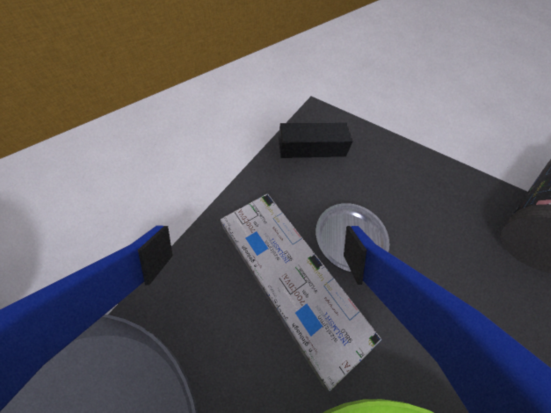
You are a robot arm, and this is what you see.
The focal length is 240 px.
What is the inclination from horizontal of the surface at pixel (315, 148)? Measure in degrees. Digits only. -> 90
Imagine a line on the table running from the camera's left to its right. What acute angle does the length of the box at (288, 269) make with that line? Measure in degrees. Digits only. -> 55
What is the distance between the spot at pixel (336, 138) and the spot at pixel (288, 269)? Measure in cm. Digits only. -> 12.0
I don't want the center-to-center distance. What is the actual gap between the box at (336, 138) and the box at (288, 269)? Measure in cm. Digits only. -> 4.9
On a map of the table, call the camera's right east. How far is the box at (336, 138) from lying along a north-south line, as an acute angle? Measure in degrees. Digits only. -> 81
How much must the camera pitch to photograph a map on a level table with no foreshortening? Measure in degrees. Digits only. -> 30
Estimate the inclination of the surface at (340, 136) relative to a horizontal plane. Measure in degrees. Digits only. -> 2
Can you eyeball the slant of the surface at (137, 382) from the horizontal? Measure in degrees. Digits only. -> 0
